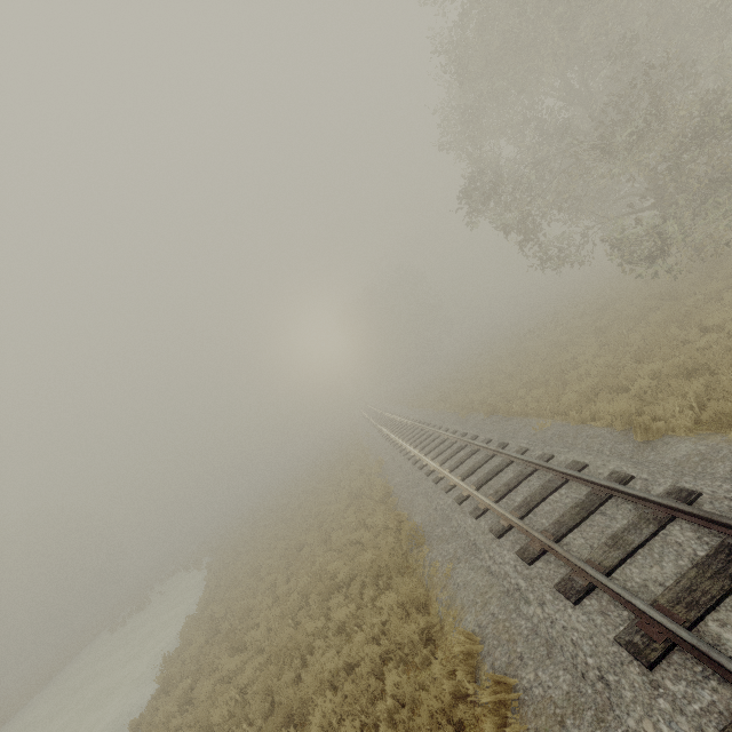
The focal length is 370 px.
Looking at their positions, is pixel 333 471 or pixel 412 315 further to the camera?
pixel 412 315

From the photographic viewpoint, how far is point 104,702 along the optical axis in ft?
58.4

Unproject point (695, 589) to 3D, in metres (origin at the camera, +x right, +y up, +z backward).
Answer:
(3.80, -2.57, -4.21)

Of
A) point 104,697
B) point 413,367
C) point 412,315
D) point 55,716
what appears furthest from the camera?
point 413,367

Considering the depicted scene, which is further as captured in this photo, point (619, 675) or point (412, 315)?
point (412, 315)

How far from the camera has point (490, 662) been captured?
5391 mm

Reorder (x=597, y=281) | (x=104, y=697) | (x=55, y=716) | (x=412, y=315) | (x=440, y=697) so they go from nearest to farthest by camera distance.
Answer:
(x=440, y=697) < (x=104, y=697) < (x=55, y=716) < (x=597, y=281) < (x=412, y=315)

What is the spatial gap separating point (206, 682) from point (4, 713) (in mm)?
34534

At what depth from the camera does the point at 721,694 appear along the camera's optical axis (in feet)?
11.0

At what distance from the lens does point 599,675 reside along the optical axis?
4188 millimetres

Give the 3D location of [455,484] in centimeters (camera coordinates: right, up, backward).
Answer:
(273, -360, -1112)

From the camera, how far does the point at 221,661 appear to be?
437 inches

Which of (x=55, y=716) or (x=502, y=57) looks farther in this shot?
(x=55, y=716)

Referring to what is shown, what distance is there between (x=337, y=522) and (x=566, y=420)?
11.0m

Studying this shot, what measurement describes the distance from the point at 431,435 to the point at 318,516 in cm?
772

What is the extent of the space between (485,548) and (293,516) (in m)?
18.4

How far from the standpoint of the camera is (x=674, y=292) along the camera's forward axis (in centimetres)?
1477

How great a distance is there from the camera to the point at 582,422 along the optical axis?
10367 mm

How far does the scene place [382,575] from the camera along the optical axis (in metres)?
10.1

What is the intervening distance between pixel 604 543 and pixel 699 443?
9.26 feet

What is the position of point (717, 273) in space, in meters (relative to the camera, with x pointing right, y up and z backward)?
(13.55, 3.55, -14.10)

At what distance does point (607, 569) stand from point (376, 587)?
21.7 feet

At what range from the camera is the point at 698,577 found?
4.32m
